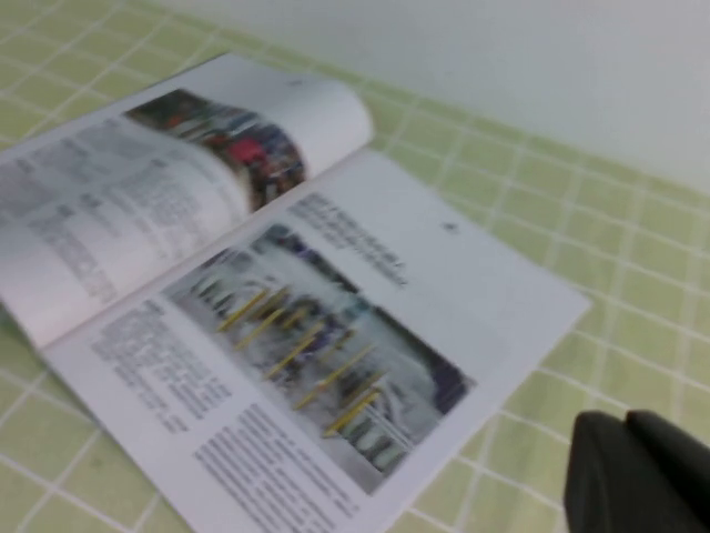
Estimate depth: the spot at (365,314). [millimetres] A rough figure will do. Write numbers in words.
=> Four hundred thirty-one millimetres.
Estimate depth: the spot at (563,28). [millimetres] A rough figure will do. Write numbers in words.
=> Four hundred ninety-one millimetres.
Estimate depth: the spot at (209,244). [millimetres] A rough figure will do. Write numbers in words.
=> Four hundred fifty-five millimetres.
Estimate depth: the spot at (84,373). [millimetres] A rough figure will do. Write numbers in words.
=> Three hundred eighty-five millimetres.
